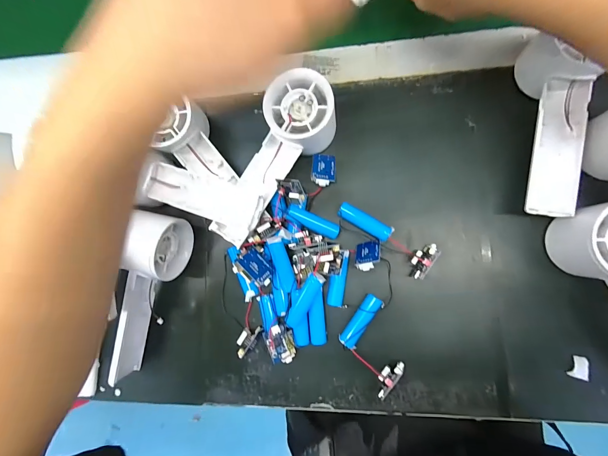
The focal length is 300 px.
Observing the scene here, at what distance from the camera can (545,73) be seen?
0.788 ft

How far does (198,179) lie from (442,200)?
0.22 metres

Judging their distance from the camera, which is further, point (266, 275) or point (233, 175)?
point (233, 175)

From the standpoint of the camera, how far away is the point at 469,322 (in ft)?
0.87

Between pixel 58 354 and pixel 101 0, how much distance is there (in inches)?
6.68

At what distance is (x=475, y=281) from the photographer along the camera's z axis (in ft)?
0.88

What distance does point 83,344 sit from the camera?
0.17 metres

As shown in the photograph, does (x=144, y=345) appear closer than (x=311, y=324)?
No

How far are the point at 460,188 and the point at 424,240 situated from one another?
56 mm

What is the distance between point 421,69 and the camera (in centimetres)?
28.3

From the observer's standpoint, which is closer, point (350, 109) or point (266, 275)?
point (266, 275)

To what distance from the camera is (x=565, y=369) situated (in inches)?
9.83

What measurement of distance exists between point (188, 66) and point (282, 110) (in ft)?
0.45

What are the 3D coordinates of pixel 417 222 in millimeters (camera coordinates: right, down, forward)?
(105, -5, 280)

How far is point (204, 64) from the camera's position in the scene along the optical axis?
0.409 ft

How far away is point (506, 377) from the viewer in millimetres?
256

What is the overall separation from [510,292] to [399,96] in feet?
0.66

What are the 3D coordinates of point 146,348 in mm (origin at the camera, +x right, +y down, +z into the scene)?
(-159, 121, 304)

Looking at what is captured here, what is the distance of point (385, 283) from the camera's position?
276 millimetres

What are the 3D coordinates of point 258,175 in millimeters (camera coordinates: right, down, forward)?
(-40, -47, 268)

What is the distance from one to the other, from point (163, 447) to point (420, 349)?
0.31m
